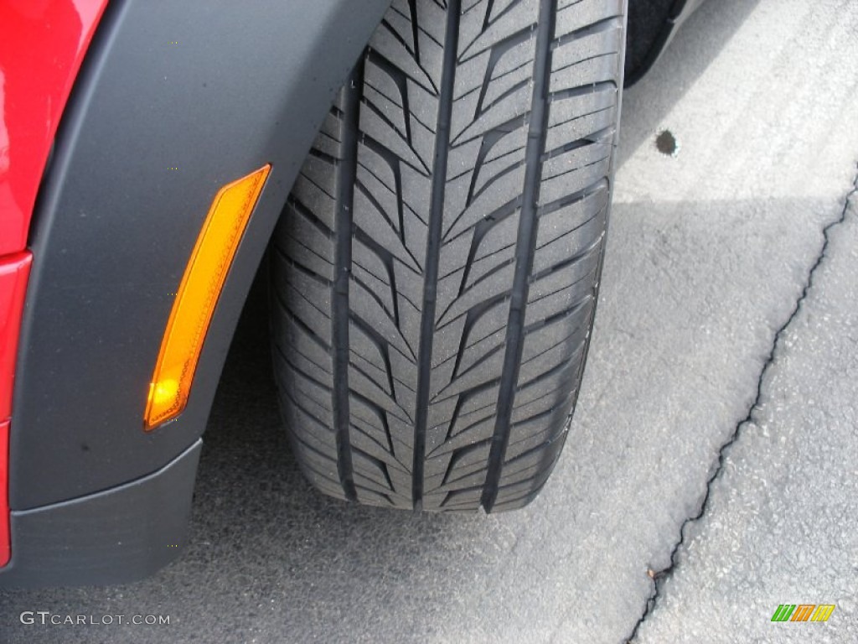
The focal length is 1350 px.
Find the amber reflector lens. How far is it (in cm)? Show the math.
Location: (200, 296)
Opposite edges: (148, 430), (266, 165)
Span in pixels = sqrt((266 - 148)^2 + (430 - 165)^2) = 290 px
Real span ≈ 16.0 cm
Depth = focal length * real span / span in pixels = 1350 * 16.0 / 290 = 74.5 cm
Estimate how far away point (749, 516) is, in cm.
108.6
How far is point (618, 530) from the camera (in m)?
1.064
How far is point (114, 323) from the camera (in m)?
0.732
